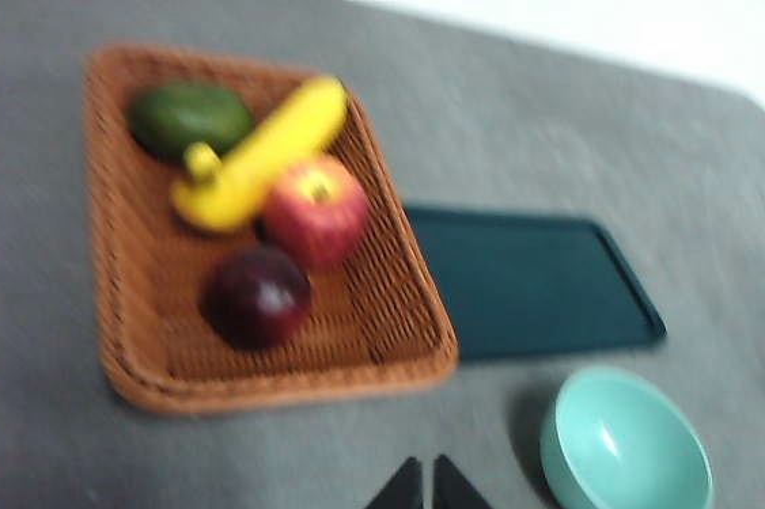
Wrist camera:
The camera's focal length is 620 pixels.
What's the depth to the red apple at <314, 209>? The red apple at <314, 209> sits about 39.0 cm away.
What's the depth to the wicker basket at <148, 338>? The wicker basket at <148, 338> sits about 33.8 cm away.
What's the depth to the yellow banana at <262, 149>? The yellow banana at <262, 149> sits about 42.5 cm away.
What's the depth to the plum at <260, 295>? The plum at <260, 295> sits about 34.6 cm away.
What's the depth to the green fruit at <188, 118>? The green fruit at <188, 118> sits about 41.8 cm away.
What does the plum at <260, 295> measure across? Just about 6.2 cm.
